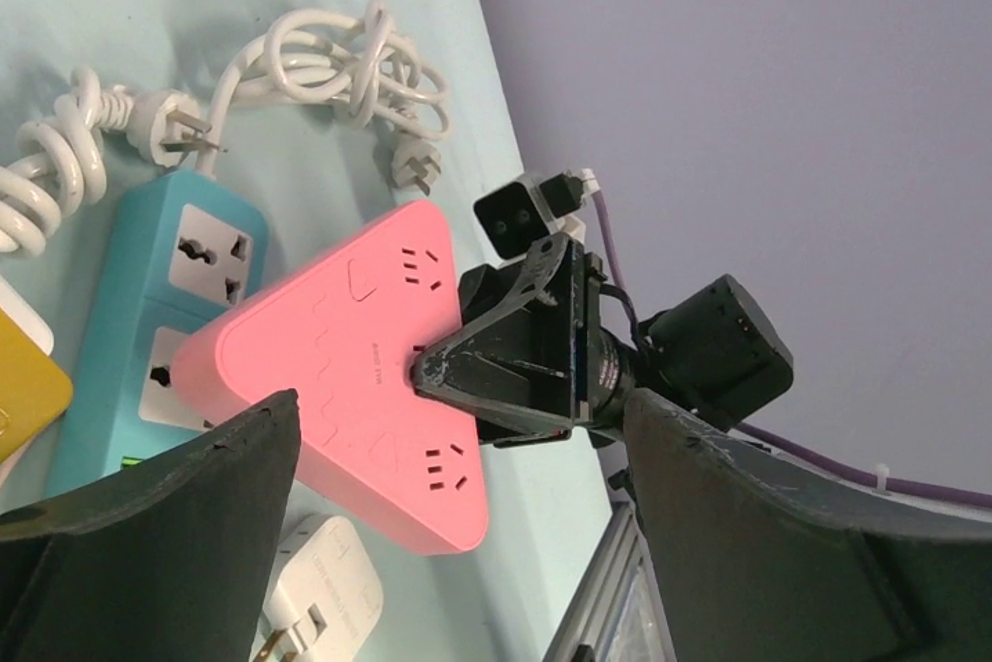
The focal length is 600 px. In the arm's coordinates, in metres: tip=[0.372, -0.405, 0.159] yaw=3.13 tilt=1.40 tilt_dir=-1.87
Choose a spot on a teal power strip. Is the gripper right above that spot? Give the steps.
Teal power strip: at (188, 241)
Going straight down, the gripper lands at: (125, 457)
Offset right in the image ≈ -0.012 m, ignoring height (the point only appears right of the landing spot because of the viewpoint)
Offset up in the image ≈ 0.077 m
Image right, in the arm's axes = (cos(yaw), sin(yaw)) = (cos(3.13), sin(3.13)) = (-1.000, 0.012)
Image up, in the arm's axes = (-sin(yaw), cos(yaw)) = (-0.012, -1.000)
Move = offset right × image right + offset up × image up = -0.012 × (-1.000, 0.012) + 0.077 × (-0.012, -1.000) = (0.011, -0.077) m
Goal = tip + move = (0.372, -0.405) + (0.011, -0.077) = (0.383, -0.482) m
Distance to move = √(0.011² + (-0.077)²) = 0.078 m
Lined up (within 0.02 m)? 0.078 ≥ 0.02, so no
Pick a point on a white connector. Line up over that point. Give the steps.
White connector: at (322, 606)
Going straight down, the gripper lands at: (125, 457)
Offset right in the image ≈ 0.097 m
Offset up in the image ≈ -0.057 m
Image right, in the arm's axes = (cos(yaw), sin(yaw)) = (cos(3.13), sin(3.13)) = (-1.000, 0.012)
Image up, in the arm's axes = (-sin(yaw), cos(yaw)) = (-0.012, -1.000)
Move = offset right × image right + offset up × image up = 0.097 × (-1.000, 0.012) + (-0.057) × (-0.012, -1.000) = (-0.096, 0.058) m
Goal = tip + move = (0.372, -0.405) + (-0.096, 0.058) = (0.276, -0.347) m
Distance to move = √((-0.096)² + 0.058²) = 0.112 m
Already lined up (within 0.02 m)? 0.112 ≥ 0.02, so no
